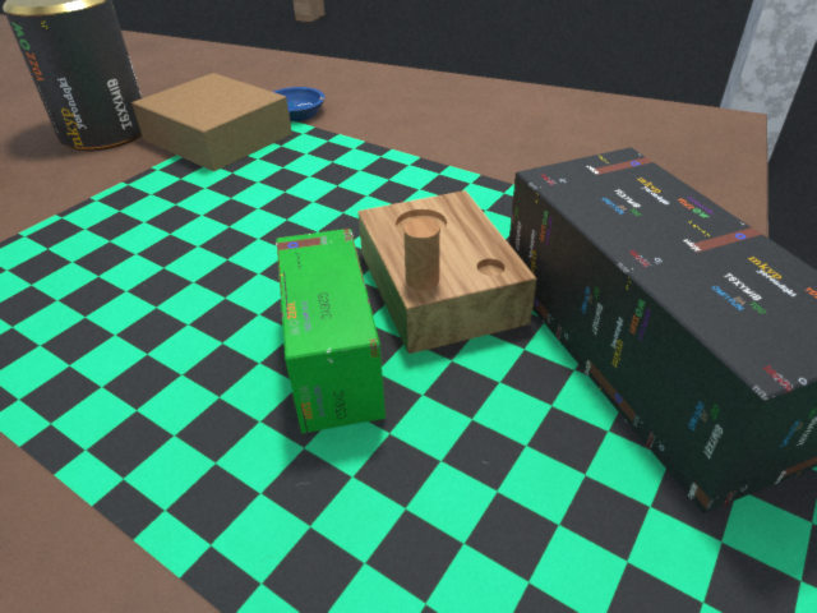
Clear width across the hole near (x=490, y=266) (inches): 0.6
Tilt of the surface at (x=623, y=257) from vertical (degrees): 89
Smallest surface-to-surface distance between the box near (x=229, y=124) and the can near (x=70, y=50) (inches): 0.2
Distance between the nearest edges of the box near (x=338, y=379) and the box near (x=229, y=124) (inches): 7.2
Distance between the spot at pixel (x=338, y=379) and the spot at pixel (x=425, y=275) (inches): 2.8
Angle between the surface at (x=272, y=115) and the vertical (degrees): 0
